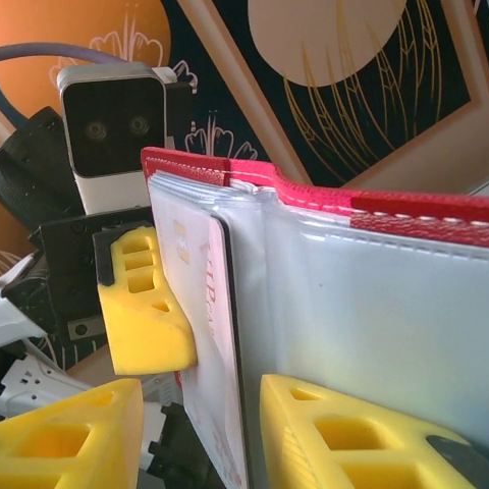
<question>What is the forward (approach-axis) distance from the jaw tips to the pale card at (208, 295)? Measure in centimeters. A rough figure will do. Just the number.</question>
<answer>2</answer>
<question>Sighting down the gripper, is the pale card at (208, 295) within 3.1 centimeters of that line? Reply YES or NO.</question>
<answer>YES</answer>
